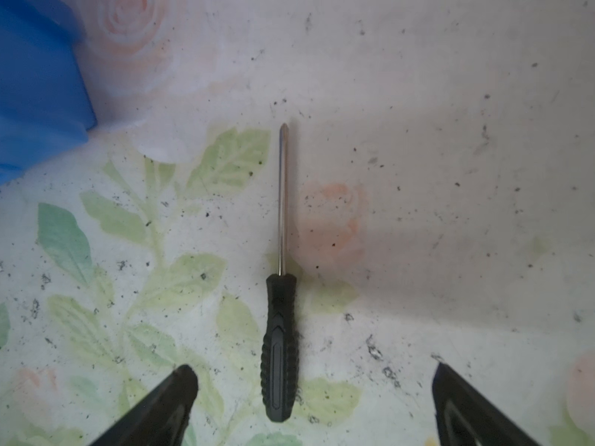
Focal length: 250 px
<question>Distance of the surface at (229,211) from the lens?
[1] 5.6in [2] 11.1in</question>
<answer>[1] 5.6in</answer>
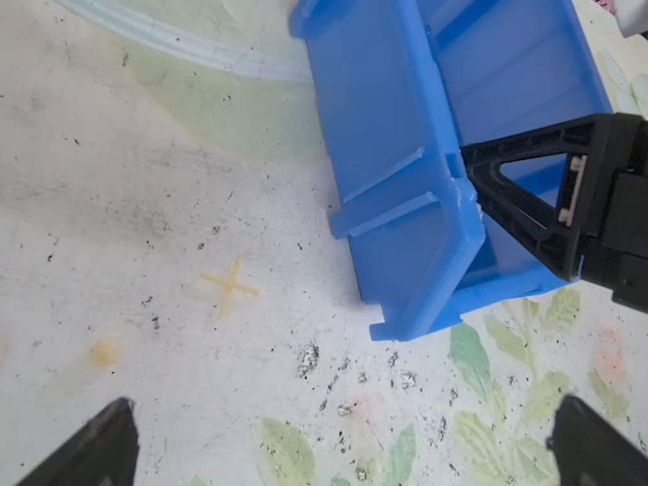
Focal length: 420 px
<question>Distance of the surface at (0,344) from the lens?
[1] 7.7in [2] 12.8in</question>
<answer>[1] 7.7in</answer>
